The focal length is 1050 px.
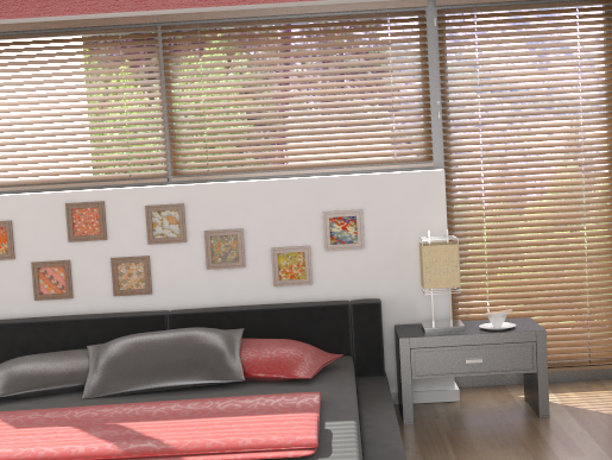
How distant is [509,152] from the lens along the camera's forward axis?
5643 millimetres

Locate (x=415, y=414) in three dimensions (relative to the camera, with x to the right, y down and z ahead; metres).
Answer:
(0.55, 0.92, 5.22)

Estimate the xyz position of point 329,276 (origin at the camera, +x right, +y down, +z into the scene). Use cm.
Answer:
(12, 24, 543)

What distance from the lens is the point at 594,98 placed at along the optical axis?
5.59 m

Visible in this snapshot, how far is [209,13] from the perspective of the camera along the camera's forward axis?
561 cm

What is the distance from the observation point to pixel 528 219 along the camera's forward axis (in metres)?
5.65

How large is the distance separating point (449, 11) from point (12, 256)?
2.62 metres

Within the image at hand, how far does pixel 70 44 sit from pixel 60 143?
1.75 ft

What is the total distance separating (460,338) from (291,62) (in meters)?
1.74

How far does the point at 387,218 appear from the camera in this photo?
540 cm

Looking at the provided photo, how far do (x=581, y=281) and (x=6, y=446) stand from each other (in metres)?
3.26

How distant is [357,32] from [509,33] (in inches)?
31.8

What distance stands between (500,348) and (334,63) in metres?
1.77

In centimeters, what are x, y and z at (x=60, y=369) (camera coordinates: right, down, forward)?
(-111, 63, 478)

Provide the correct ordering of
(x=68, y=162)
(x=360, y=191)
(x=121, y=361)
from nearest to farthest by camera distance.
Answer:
(x=121, y=361), (x=360, y=191), (x=68, y=162)

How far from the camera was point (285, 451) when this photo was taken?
3506mm

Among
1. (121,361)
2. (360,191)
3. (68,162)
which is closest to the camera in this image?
(121,361)

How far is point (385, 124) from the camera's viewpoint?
5.71 metres

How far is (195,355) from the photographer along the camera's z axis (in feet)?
15.4

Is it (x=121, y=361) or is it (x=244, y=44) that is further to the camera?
(x=244, y=44)

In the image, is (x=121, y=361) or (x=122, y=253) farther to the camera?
(x=122, y=253)

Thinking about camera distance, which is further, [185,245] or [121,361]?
[185,245]

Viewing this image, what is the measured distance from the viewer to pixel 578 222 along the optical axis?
564cm
